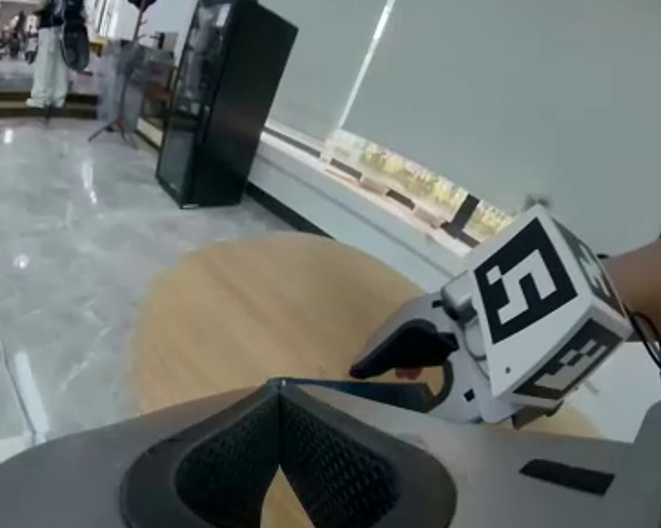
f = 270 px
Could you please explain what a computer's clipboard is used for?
It temporarily holds copied or cut content so that it can be pasted somewhere else.

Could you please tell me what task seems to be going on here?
Two grippers seem to be handling something dark together above a round wooden table, though the exact task is unclear.

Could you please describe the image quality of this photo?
The room is evenly lit, but the picture looks somewhat soft and lacks fine detail.

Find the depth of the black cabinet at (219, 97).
Its depth is about 40.4 inches.

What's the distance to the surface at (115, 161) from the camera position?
It's roughly 53.2 inches from the lens.

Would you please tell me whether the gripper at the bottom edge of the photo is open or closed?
Closed, or nearly so, at the tips

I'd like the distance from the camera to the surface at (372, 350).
It's roughly 10.0 inches from the lens.

